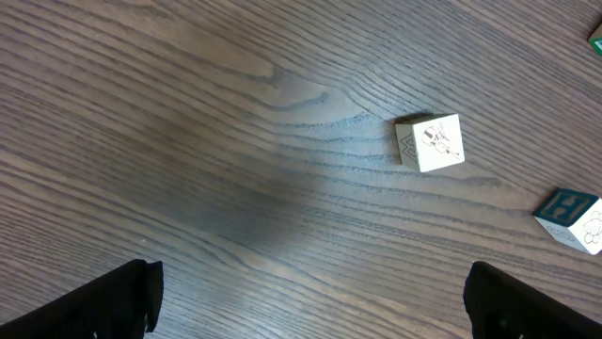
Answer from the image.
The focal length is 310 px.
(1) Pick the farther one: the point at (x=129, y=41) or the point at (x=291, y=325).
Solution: the point at (x=291, y=325)
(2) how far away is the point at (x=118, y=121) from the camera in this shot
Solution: around 19.8 centimeters
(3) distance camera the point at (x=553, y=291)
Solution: around 24.9 centimeters
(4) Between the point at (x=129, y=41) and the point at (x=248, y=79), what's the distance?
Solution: around 7.8 centimeters
